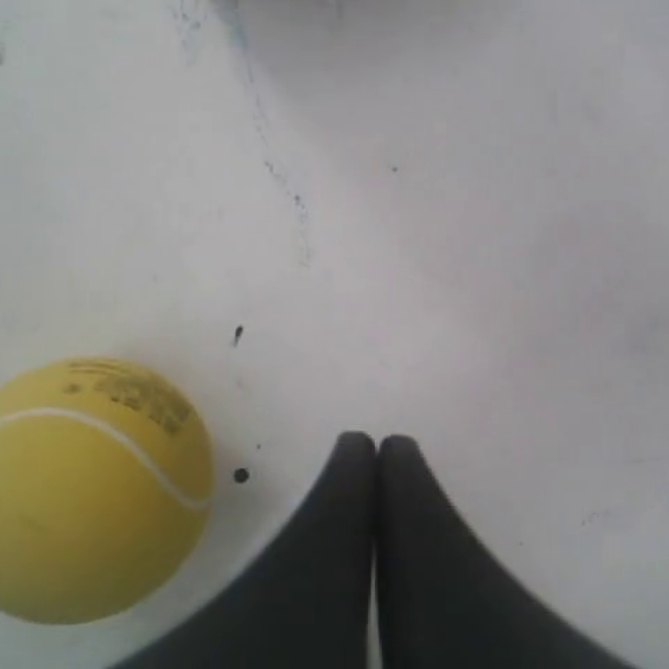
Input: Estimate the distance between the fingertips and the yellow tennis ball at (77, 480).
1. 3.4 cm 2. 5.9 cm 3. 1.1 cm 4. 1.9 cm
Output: 2
